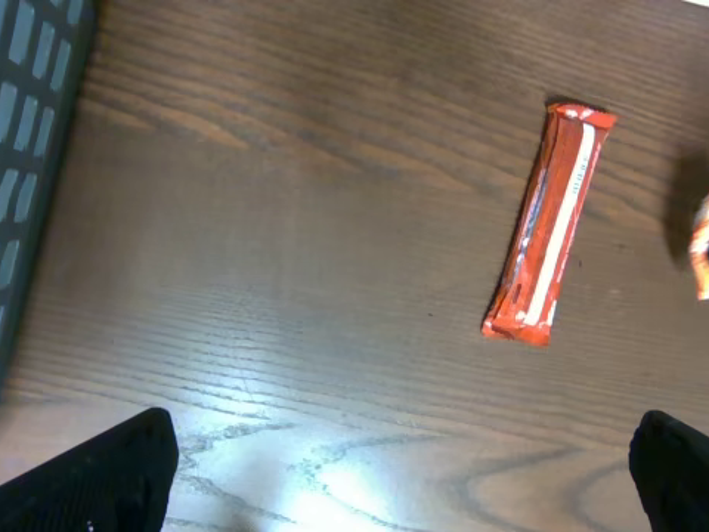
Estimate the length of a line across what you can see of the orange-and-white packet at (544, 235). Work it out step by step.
Real span ≈ 17.9 cm
Endpoints: (514, 339), (584, 105)
Apparent span = √((584 - 514)² + (339 - 105)²) = 244 px
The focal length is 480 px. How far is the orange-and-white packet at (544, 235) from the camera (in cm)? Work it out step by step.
Depth = focal length × real span / apparent span = 480 × 17.9 / 244 = 35.2 cm
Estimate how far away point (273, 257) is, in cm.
32.8
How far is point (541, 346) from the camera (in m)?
0.371
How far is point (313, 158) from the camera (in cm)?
32.9
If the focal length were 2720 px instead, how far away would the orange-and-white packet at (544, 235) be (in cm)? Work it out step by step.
Depth = focal length × real span / apparent span = 2720 × 17.9 / 244 = 199.5 cm
